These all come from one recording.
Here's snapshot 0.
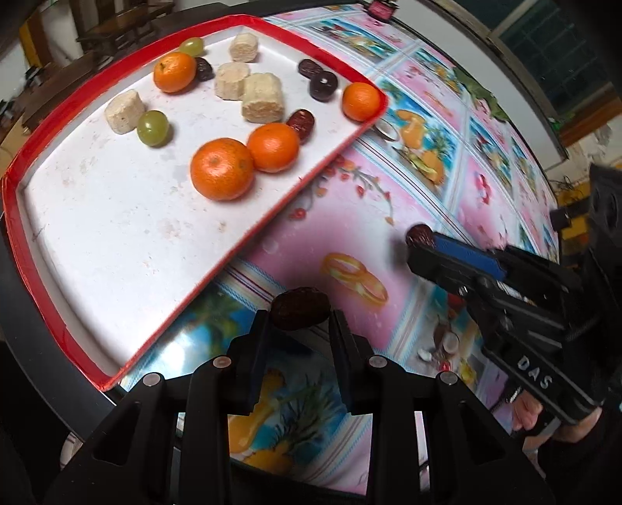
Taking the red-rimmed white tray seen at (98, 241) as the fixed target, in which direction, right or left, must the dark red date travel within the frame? left
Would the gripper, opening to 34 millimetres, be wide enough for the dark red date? Yes.
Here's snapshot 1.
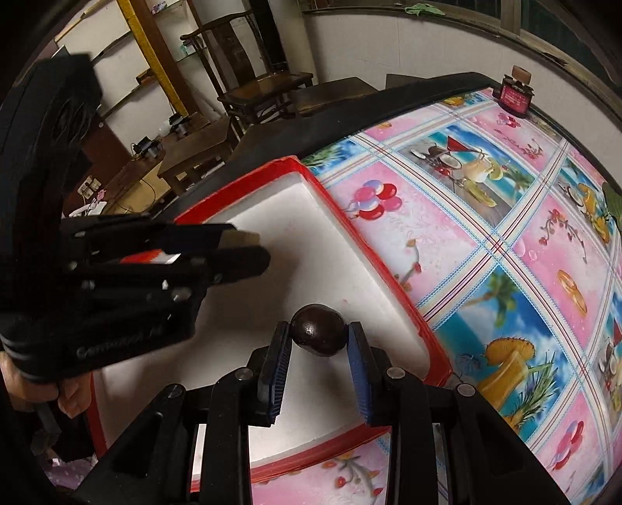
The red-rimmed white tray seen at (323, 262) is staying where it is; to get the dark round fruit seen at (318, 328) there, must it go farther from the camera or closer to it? farther
